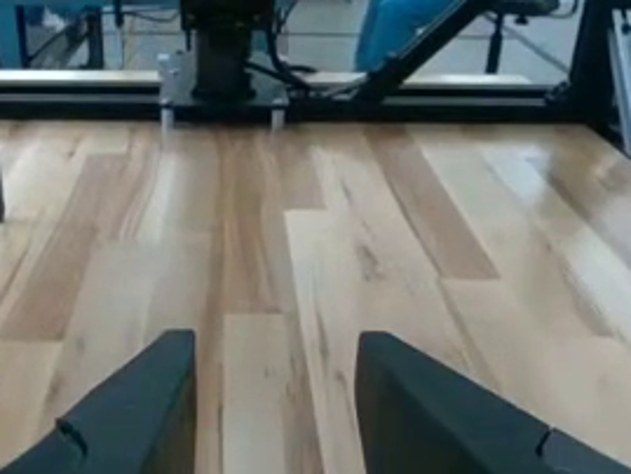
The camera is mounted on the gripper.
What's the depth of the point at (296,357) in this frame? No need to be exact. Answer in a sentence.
The estimated depth of the point at (296,357) from the camera is 412 millimetres.
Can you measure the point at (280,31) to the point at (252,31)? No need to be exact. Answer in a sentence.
The distance from the point at (280,31) to the point at (252,31) is 39 millimetres.
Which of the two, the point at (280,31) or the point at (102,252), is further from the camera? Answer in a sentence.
Of the point at (280,31) and the point at (102,252), the more remote from the camera is the point at (280,31).
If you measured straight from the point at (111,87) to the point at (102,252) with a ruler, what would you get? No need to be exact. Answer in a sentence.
In the real scene, the point at (111,87) and the point at (102,252) are separated by 333 millimetres, point to point.
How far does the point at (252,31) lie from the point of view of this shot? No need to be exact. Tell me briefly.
The depth at the point at (252,31) is 722 millimetres.
